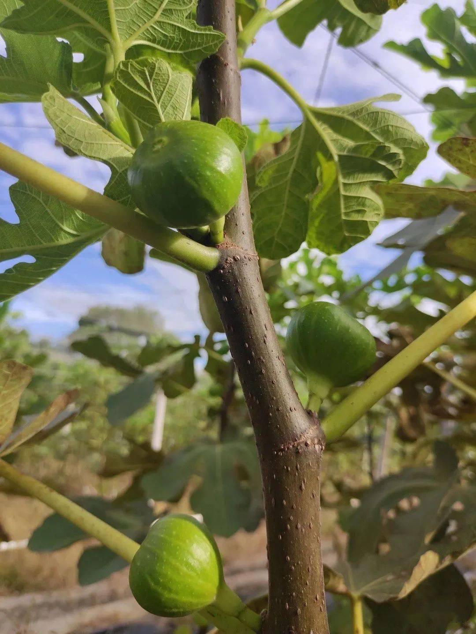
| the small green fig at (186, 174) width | 38 millimeters |
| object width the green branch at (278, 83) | 5 millimeters |
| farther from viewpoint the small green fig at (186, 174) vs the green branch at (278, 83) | the green branch |
